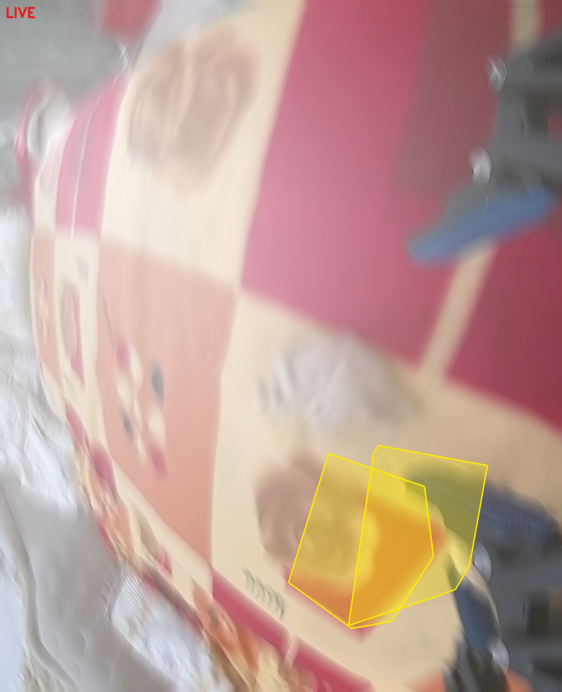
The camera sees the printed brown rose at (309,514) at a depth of 0.219 m.
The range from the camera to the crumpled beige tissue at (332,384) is 0.148 m.
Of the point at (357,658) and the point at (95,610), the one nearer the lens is the point at (357,658).
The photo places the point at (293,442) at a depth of 0.213 m.
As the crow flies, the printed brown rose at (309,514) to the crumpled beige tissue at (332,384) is 0.121 m.
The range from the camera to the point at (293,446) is 0.213 m.
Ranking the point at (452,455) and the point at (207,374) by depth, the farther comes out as the point at (207,374).
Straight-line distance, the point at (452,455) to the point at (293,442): 0.100 m.
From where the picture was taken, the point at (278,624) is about 0.295 m away.
